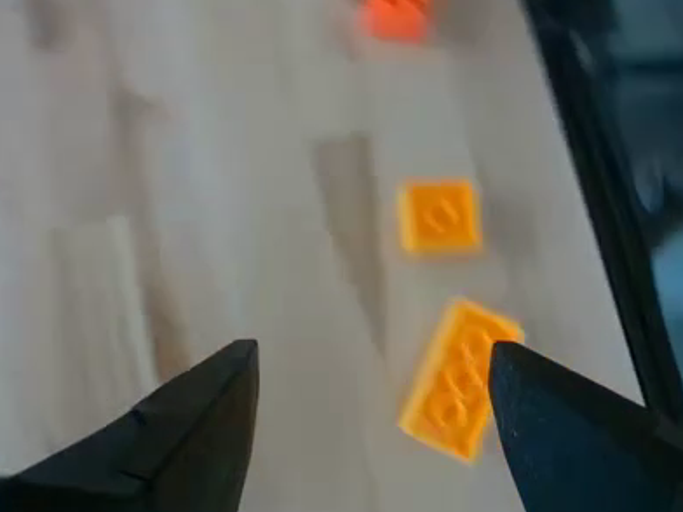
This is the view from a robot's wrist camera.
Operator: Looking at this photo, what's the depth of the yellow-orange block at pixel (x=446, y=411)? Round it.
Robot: 25 cm
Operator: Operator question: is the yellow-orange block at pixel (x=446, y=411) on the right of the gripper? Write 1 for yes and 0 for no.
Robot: 1
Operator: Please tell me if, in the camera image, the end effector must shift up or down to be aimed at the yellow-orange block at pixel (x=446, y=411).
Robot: Down
